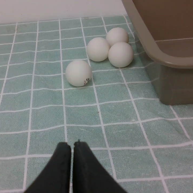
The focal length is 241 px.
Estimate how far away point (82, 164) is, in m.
0.092
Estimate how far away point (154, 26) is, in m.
0.443
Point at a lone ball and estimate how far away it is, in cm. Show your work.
Pixel: (78, 73)
Edge pixels: (74, 60), (82, 86)
Apparent size = sqrt((82 - 74)^2 + (86 - 60)^2) = 27 px
Physical size ≈ 4.0 cm
Distance from the camera = focal length * physical size / apparent size = 241 * 4.0 / 27 = 35.7 cm
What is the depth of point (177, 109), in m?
0.316
